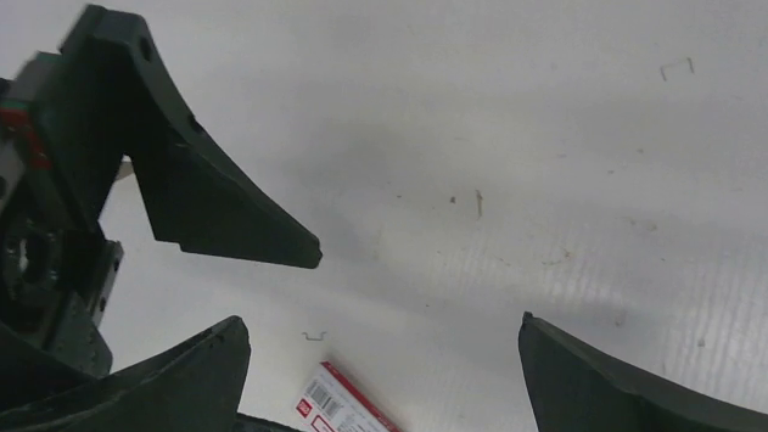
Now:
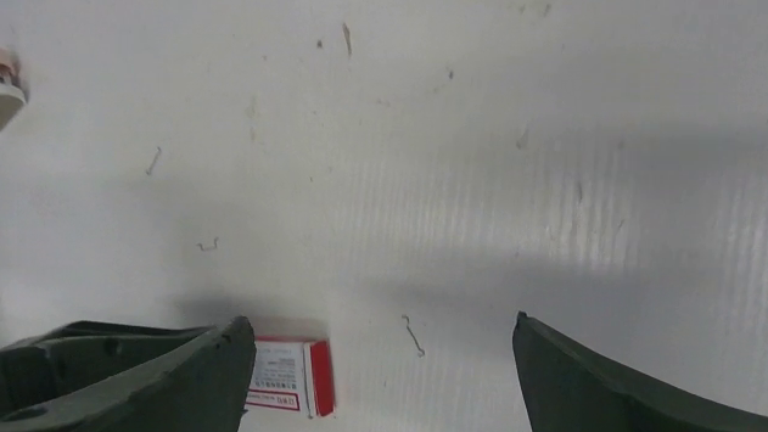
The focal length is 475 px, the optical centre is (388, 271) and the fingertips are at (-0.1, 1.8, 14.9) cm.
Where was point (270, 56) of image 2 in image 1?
[405, 195]
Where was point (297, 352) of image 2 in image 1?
out of view
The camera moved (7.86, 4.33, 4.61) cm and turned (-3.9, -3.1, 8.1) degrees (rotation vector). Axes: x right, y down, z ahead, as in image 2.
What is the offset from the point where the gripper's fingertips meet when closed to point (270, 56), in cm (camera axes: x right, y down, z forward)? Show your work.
Same point in image 1: (405, 195)
Lens distortion: small
With the camera's turn undone = (405, 195) rotated by (3.9, 3.1, -8.1) degrees = (418, 158)
Shift in x = 418 − 270 = 148 px
Pixels from centre = 418 − 388 = 30 px
Depth = (focal length × move right − pixels from centre × move ahead) ÷ shift = (475 × 7.86 − 30 × 4.61) ÷ 148 = (3733.5 − 138.3) ÷ 148 = 3595.2 ÷ 148 = 24.3 cm
Right of the camera = (x − centre x) × depth ÷ focal length = (270 − 388) × 24.3 ÷ 475 = -6.0 cm
Down from the camera = (y − centre y) × depth ÷ focal length = (56 − 271) × 24.3 ÷ 475 = -11.0 cm
Offset = (right, down, depth) − fingertips = (-6.0, -11.0, 24.3) − (-0.1, 1.8, 14.9) = (-5.9, -12.8, 9.4) cm
Between the fingers? no
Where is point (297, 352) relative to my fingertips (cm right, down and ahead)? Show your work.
Same point in image 1: out of view, so can't triangulate
Depth by eye ≈ 23.6 cm
Right of the camera = (x − centre x) × depth ÷ focal length = (297 − 388) × 23.6 ÷ 475 = -4.5 cm
Down from the camera = (y − centre y) × depth ÷ focal length = (352 − 271) × 23.6 ÷ 475 = 4.0 cm
Offset = (right, down, depth) − fingertips = (-4.5, 4.0, 23.6) − (-0.1, 1.8, 14.9) = (-4.4, 2.2, 8.7) cm
Between the fingers? no
